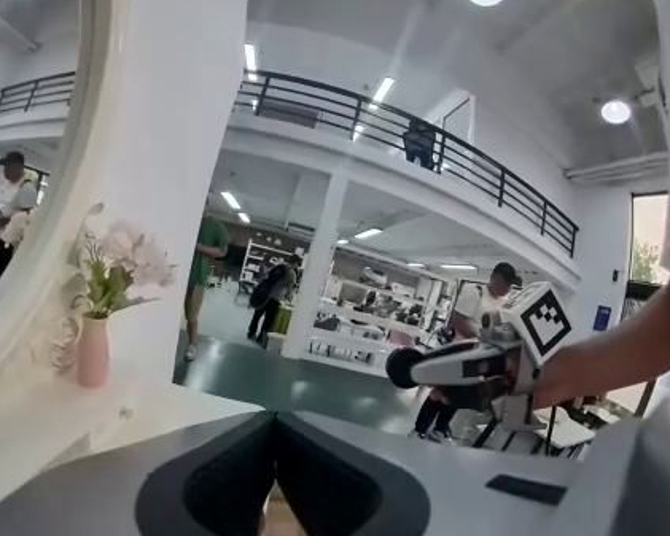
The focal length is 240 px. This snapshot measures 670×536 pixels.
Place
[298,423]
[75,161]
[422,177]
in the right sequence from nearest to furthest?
1. [298,423]
2. [75,161]
3. [422,177]

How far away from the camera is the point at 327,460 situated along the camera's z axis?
0.219 feet

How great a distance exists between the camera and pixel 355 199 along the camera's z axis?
358.5 cm

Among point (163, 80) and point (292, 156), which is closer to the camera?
point (163, 80)

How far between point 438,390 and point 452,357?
0.165 ft

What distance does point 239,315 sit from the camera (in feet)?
11.672

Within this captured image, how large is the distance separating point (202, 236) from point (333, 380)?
2.204 metres

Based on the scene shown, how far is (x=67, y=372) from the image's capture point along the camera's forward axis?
220 mm

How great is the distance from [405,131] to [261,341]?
3727 millimetres

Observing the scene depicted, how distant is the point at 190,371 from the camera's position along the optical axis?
1.754 metres

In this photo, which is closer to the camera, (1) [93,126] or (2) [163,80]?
(1) [93,126]

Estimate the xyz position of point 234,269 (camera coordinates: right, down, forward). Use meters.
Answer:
(-1.817, 0.008, 4.136)

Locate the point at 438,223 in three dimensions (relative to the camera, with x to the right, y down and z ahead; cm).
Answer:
(159.9, -69.0, 374.1)

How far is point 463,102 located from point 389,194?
2.758 metres

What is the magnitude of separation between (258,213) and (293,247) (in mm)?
884

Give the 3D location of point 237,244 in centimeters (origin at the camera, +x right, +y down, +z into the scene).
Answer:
(-175.7, -46.8, 417.2)

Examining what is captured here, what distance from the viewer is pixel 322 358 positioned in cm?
329.1

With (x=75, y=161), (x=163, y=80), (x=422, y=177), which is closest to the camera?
(x=75, y=161)

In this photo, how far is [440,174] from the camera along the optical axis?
3.517m

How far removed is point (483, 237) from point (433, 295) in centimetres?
120.7

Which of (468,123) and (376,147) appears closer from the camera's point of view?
(376,147)

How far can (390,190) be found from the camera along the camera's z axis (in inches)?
122.05

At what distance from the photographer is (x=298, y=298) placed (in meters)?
2.855
